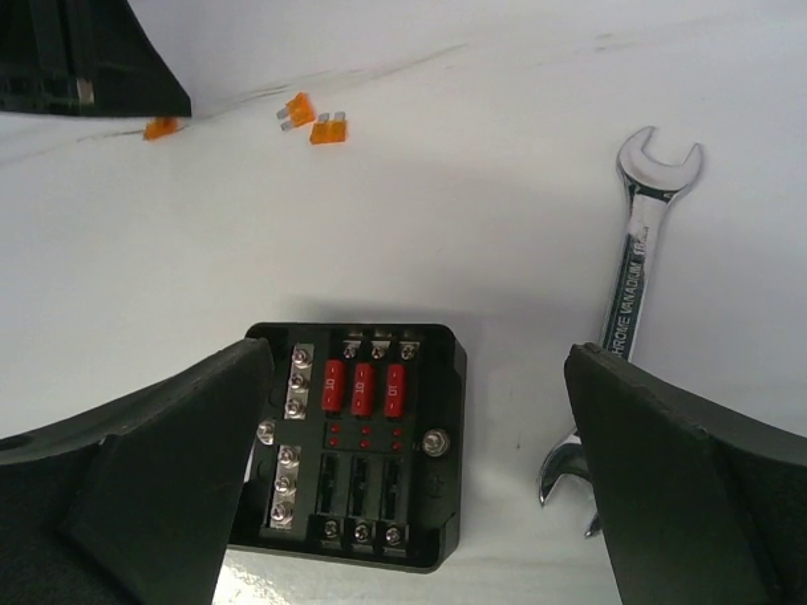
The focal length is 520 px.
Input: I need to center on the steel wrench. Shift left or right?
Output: right
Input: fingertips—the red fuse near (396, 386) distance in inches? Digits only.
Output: 2
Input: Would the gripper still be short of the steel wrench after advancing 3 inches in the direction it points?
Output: yep
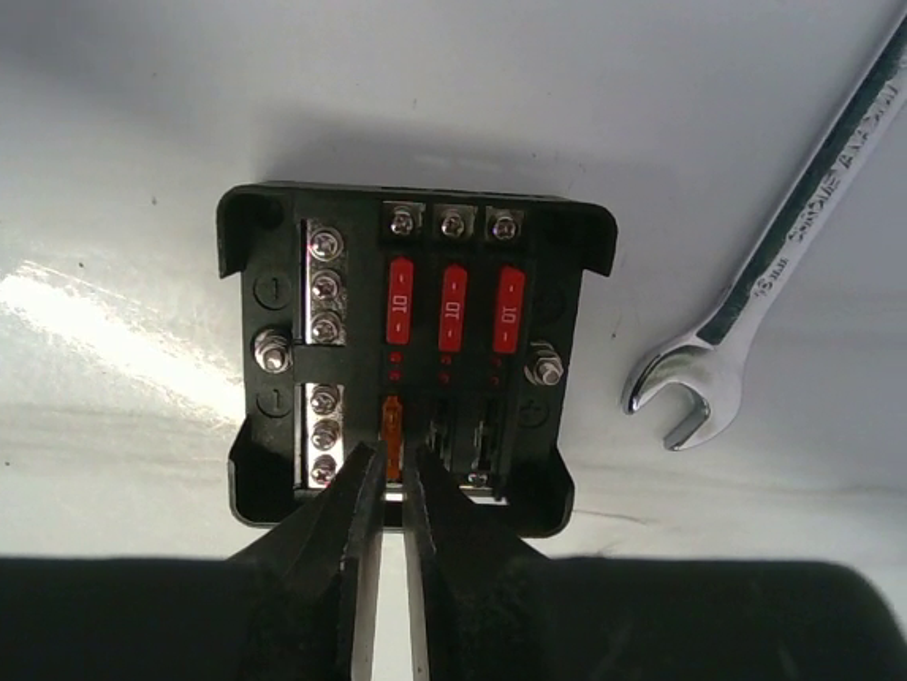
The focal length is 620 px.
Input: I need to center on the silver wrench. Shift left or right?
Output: right
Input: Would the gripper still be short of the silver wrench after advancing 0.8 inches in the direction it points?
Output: yep
